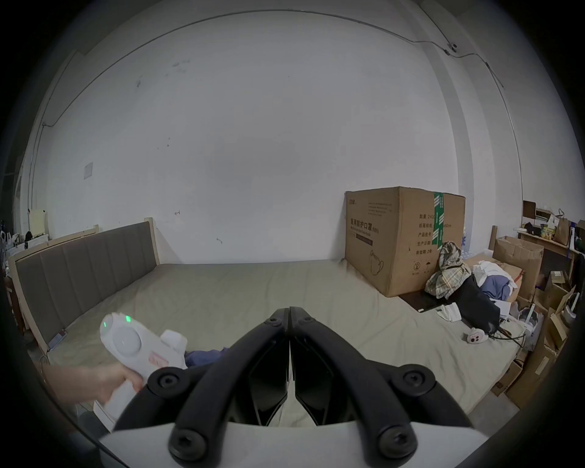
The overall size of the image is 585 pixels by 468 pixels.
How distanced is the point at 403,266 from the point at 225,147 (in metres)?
1.288

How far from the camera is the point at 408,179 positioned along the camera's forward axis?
1188 millimetres

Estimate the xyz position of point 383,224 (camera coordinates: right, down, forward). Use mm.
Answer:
(427, -49, 744)

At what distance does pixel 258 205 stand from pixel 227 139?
20.90 inches

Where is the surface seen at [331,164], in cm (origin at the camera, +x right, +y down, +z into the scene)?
(27.6, -49.3, 113.6)

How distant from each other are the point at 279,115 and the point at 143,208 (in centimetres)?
129.2

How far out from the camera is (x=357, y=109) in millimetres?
1056

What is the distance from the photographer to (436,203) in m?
0.620

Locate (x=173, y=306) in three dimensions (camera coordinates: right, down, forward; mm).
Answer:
(-528, 320, 612)

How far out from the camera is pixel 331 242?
1248 mm

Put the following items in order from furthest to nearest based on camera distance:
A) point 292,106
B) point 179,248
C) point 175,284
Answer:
point 179,248
point 292,106
point 175,284

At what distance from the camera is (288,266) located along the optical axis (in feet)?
3.701

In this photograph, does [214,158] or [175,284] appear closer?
[175,284]

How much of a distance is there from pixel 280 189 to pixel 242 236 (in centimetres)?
41.7

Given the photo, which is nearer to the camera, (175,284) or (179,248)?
(175,284)

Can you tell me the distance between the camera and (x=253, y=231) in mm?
1183

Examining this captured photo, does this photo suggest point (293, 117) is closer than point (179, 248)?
Yes

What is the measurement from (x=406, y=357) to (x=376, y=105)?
1621 mm

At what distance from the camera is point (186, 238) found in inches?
45.19

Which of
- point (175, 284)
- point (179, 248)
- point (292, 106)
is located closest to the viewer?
point (175, 284)

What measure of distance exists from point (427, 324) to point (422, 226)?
0.417m

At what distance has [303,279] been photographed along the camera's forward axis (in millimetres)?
925

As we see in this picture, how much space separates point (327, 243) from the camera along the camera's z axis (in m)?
1.247
